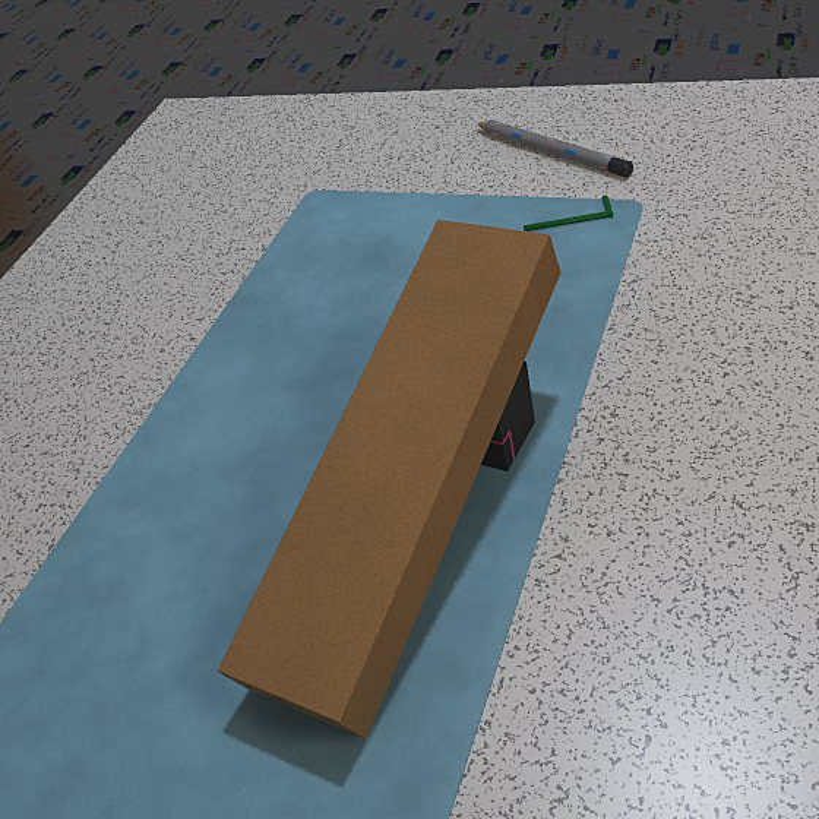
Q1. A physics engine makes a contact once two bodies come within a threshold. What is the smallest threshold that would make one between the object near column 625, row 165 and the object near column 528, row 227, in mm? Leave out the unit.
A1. 26

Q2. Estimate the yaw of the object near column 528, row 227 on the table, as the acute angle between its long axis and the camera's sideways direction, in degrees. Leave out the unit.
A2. 1

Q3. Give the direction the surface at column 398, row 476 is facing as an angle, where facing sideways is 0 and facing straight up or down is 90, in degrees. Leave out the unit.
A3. 74

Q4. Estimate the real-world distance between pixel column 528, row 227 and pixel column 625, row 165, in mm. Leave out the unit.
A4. 86

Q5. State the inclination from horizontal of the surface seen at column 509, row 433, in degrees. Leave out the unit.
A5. 90

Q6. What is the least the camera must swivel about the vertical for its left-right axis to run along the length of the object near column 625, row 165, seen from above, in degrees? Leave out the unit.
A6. 45

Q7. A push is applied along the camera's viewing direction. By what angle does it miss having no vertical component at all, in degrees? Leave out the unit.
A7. 43

